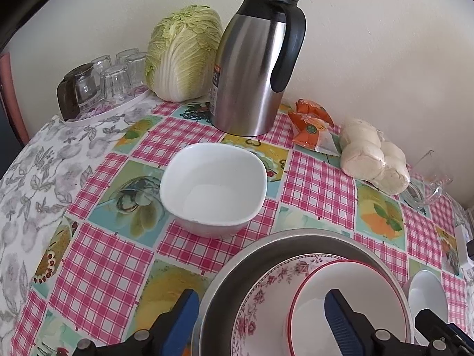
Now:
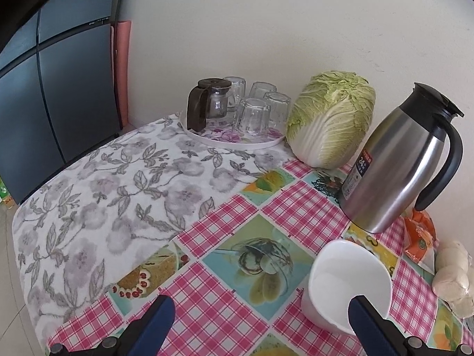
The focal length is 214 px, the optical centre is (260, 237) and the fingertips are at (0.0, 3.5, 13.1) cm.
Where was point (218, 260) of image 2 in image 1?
[99, 213]
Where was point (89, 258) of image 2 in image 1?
[14, 267]
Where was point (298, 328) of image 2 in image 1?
[183, 245]
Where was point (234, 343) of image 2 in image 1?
[128, 281]
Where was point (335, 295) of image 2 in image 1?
[214, 202]
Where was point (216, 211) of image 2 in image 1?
[93, 174]
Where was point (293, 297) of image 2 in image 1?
[171, 218]
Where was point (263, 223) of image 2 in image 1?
[134, 166]
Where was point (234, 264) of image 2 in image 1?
[113, 210]
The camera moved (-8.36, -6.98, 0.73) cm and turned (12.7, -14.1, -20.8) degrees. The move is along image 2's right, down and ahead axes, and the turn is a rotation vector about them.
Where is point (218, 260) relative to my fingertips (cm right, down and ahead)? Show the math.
In image 1: (99, 213)
Lens distortion: too large to triangulate
Depth ≈ 26.9 cm
Right of the camera ≈ -5.4 cm
Down from the camera ≈ 3.0 cm
Offset = (right, down, depth) - fingertips = (-5.4, 3.0, 26.9) - (0.0, 3.5, 13.1) = (-5.4, -0.5, 13.8) cm
Between the fingers? no
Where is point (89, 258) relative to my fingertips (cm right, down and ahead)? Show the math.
In image 1: (14, 267)
Lens distortion: too large to triangulate
Depth ≈ 22.7 cm
Right of the camera ≈ -23.9 cm
Down from the camera ≈ 3.0 cm
Offset = (right, down, depth) - fingertips = (-23.9, 3.0, 22.7) - (0.0, 3.5, 13.1) = (-23.9, -0.5, 9.6) cm
Between the fingers? no
